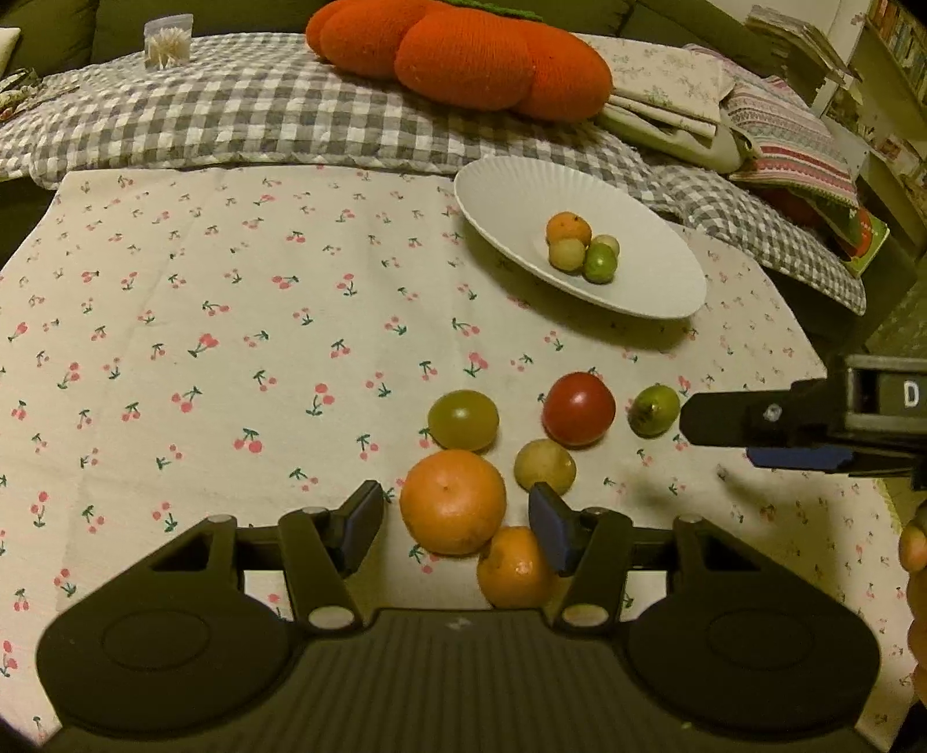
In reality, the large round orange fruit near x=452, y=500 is 0.038 m wide.
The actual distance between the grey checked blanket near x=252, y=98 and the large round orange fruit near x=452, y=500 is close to 0.396 m.
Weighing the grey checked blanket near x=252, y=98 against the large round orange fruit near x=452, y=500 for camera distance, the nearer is the large round orange fruit.
